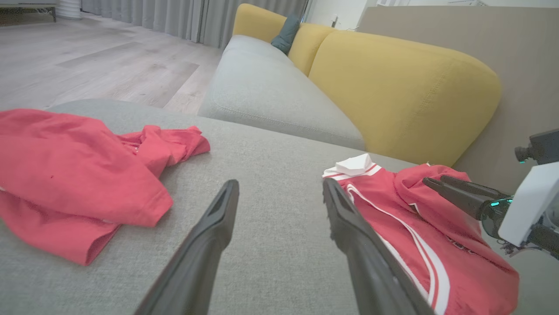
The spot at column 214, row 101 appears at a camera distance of 62 centimeters.
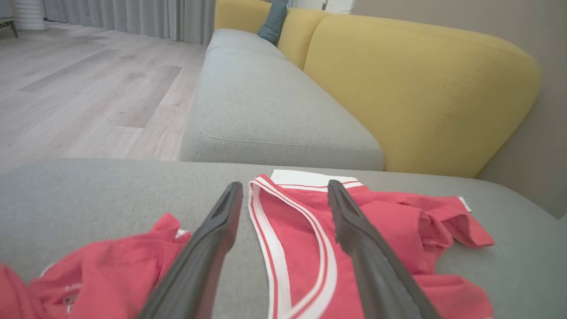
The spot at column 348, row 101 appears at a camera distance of 91 centimeters.
